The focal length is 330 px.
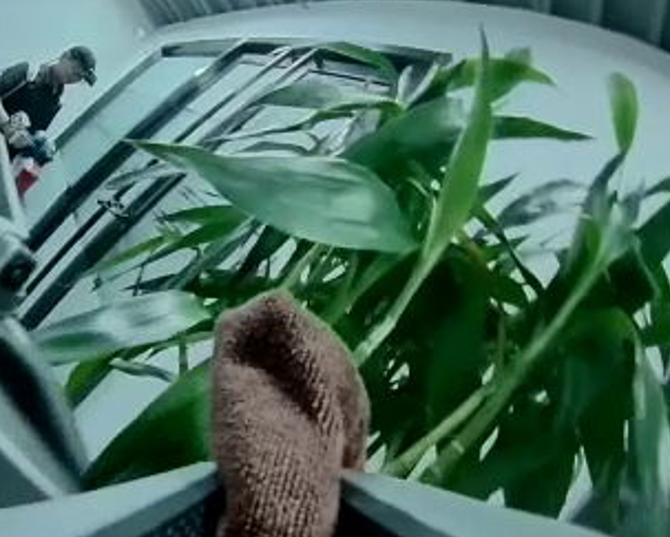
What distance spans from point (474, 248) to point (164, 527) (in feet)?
0.870

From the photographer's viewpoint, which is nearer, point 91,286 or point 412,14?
point 91,286

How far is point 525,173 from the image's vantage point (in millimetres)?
914

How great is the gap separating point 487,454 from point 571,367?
0.089 meters

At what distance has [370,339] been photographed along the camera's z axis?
0.233m

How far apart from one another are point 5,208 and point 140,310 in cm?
11.7

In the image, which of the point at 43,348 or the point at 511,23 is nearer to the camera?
the point at 43,348

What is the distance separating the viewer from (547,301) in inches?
10.00

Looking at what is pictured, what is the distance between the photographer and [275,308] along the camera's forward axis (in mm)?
99

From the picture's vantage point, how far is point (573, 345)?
0.753ft

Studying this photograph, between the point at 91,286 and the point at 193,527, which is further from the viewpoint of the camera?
the point at 91,286

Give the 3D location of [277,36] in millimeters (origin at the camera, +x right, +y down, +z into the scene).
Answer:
(-355, -1656, 2118)

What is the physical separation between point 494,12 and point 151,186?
2.074 meters

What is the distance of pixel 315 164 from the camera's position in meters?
0.195

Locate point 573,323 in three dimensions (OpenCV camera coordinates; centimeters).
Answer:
(18.8, 4.0, 23.9)

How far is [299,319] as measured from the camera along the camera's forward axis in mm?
97

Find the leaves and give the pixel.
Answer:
(452, 264)

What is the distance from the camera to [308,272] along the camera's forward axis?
0.324m
